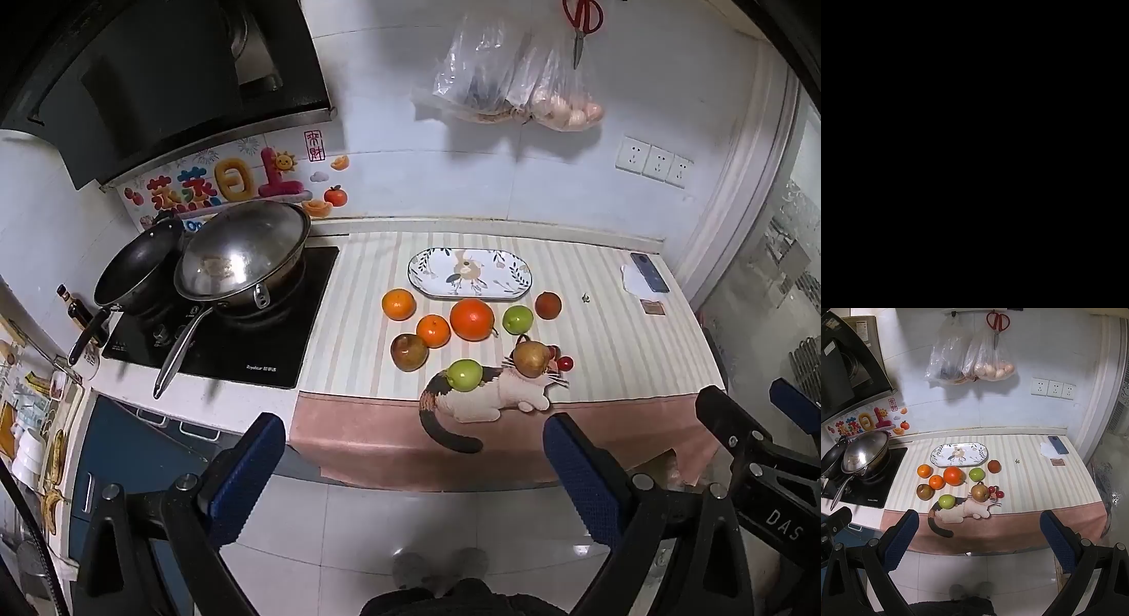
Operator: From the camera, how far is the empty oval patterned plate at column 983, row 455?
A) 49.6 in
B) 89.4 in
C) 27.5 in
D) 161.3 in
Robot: C) 27.5 in
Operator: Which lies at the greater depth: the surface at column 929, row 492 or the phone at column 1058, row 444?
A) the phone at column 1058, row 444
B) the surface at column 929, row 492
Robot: A) the phone at column 1058, row 444
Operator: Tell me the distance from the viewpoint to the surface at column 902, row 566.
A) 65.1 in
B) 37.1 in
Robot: B) 37.1 in
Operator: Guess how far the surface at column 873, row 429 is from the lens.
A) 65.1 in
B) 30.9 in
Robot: B) 30.9 in
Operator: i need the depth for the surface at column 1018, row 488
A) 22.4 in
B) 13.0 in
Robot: A) 22.4 in
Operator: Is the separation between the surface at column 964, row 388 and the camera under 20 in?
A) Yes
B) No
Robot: B) No
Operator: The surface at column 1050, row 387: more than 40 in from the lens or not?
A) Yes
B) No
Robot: B) No
